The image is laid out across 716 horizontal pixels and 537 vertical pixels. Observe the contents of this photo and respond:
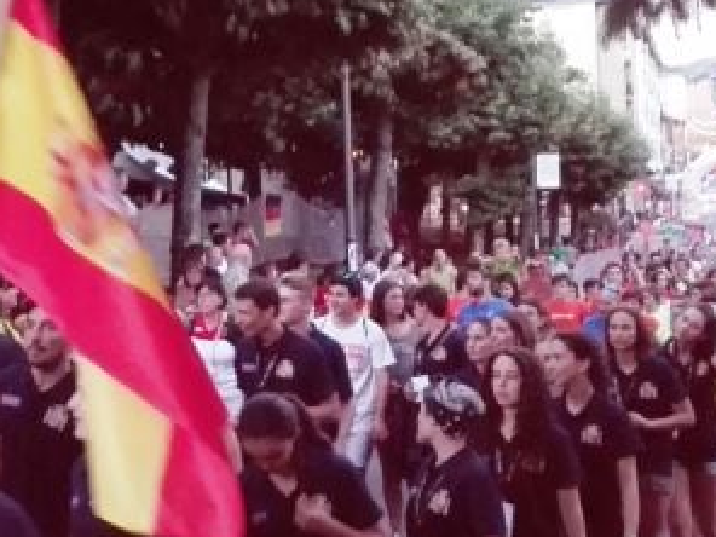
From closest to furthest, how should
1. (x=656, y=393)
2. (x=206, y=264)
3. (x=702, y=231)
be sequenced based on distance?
1. (x=656, y=393)
2. (x=206, y=264)
3. (x=702, y=231)

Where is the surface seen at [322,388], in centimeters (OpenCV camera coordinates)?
(-16, 54, 833)

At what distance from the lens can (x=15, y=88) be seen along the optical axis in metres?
3.27

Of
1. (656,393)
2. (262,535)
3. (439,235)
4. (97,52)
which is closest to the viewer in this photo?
(262,535)

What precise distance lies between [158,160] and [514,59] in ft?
39.2

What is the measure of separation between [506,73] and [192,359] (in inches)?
1500

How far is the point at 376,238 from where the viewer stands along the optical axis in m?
34.6

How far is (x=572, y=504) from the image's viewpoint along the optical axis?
6367 mm

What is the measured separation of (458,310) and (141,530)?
9671 millimetres

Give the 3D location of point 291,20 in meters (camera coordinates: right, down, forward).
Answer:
(-0.71, -2.68, 19.72)

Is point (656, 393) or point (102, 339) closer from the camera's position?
point (102, 339)

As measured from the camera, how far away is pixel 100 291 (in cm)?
333

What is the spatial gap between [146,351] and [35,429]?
3.63 m

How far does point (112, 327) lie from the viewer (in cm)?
329

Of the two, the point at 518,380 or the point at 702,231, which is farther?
the point at 702,231

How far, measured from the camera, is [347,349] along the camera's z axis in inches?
415

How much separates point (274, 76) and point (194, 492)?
18.5 m

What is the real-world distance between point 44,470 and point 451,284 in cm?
1445

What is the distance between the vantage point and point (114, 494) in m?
3.23

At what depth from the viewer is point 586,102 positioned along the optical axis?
54.7 metres

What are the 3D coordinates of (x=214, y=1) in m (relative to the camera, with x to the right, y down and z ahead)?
(-1.42, -2.66, 18.04)

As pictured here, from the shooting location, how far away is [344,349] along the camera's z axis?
10.5 metres

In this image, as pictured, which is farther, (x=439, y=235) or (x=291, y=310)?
(x=439, y=235)
